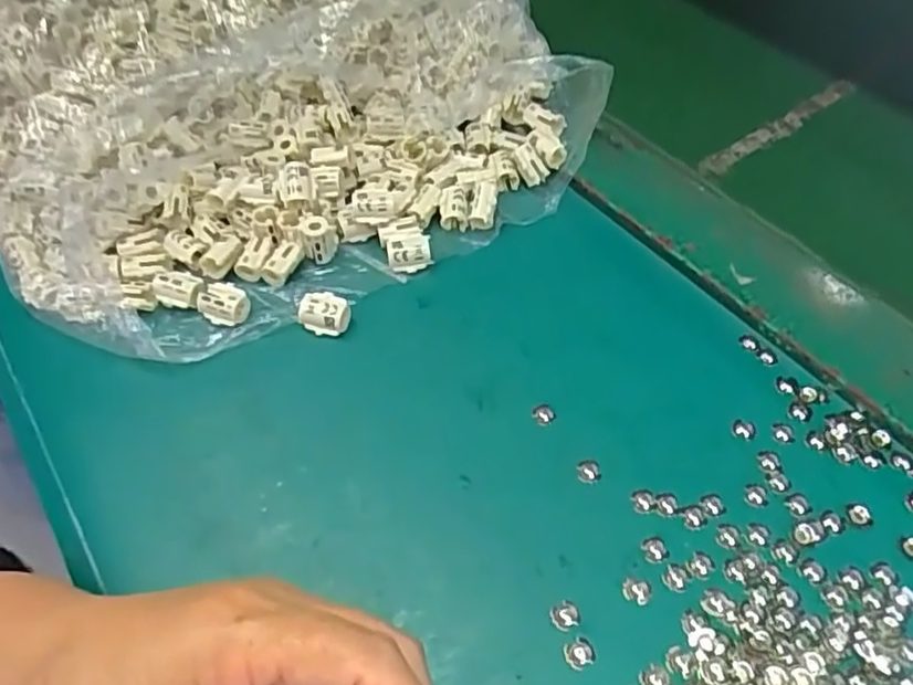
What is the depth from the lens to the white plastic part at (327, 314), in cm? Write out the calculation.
Edges: (297, 314), (351, 314)
True size parallel to the image plane ≈ 2.6 cm
Apparent size = 351 - 297 = 54 px
Focal length ≈ 720 px
Depth = focal length · true size / apparent size = 720 · 2.6 / 54 = 34.7 cm
